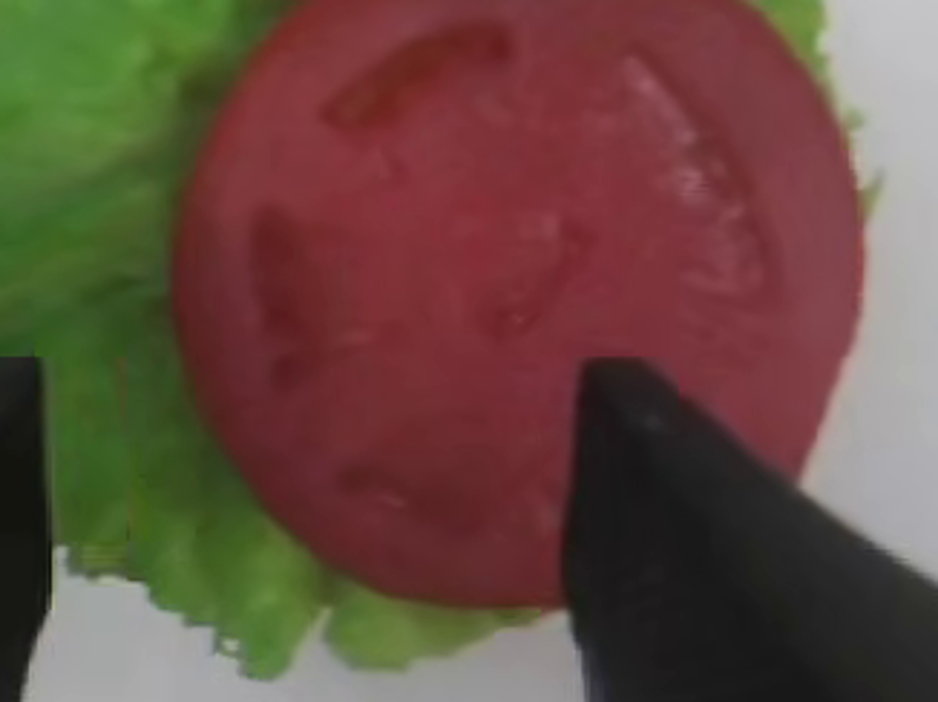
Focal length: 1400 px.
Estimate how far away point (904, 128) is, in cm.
19.8
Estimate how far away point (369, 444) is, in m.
0.17
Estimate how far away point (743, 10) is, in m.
0.16
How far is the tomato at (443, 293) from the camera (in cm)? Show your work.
Physical size ≈ 8.0 cm
Edges: (208, 422), (816, 89)
Apparent size = sqrt((816 - 208)^2 + (422 - 89)^2) = 693 px
Distance from the camera = focal length * physical size / apparent size = 1400 * 8.0 / 693 = 16.2 cm
